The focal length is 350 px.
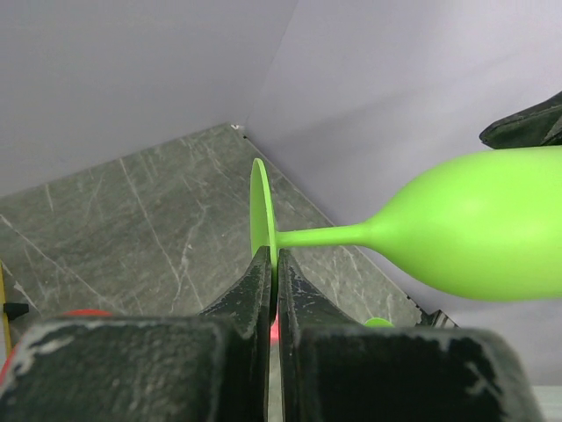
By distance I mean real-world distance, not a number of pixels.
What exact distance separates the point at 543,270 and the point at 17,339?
60.0 centimetres

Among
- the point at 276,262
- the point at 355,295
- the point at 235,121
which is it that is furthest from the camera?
the point at 235,121

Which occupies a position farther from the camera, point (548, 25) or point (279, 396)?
point (548, 25)

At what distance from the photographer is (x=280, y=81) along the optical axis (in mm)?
848

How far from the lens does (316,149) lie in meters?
0.86

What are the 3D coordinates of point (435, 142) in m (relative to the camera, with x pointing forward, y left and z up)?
(0.682, -0.311, 0.140)

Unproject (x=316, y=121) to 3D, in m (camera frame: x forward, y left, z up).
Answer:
(0.832, -0.088, 0.221)

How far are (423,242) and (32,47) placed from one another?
1.751 feet

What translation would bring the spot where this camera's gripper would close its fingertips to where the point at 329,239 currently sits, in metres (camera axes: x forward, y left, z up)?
(0.015, -0.022, 0.006)

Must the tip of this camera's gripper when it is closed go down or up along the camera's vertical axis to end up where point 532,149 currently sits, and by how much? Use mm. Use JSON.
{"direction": "up", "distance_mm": 49}

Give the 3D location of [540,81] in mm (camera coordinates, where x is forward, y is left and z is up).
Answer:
(543, -416, 211)

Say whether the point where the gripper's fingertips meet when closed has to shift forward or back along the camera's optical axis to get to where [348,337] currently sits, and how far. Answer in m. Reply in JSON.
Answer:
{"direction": "back", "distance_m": 0.116}

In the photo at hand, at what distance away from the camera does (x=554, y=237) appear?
0.13 meters

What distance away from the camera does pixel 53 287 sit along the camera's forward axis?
20.91 inches

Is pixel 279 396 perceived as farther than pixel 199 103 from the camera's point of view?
No

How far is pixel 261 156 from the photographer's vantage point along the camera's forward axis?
92.4 centimetres

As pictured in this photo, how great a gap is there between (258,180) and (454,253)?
0.301ft

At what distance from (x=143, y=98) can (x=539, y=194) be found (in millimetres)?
664

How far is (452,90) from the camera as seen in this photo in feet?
2.05

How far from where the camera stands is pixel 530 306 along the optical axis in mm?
703

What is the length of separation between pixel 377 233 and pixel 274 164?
818 mm

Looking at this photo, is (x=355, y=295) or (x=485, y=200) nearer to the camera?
(x=485, y=200)

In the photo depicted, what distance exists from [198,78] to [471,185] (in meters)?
0.68

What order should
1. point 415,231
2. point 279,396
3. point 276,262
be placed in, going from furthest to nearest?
point 415,231, point 276,262, point 279,396

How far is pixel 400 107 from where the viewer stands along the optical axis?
695mm

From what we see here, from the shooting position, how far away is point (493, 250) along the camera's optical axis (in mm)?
139

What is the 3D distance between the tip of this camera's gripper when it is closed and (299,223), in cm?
68.0
